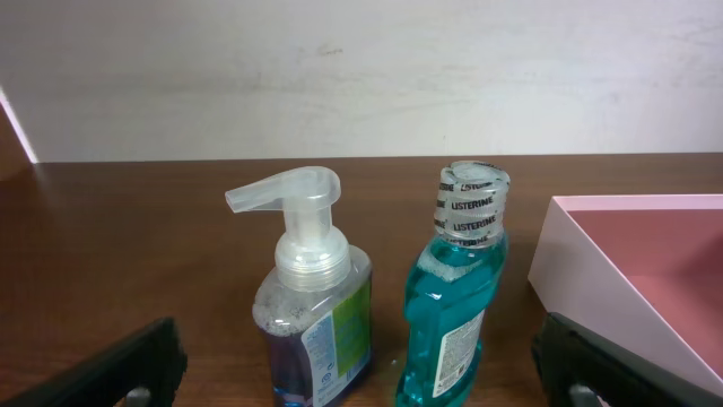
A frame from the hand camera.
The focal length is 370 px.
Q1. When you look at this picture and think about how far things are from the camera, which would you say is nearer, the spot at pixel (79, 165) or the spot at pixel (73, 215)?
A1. The spot at pixel (73, 215).

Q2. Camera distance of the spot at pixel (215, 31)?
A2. About 51.8 cm.

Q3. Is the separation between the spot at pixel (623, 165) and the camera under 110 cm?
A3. Yes.

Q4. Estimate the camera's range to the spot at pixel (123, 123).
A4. About 59.0 cm.

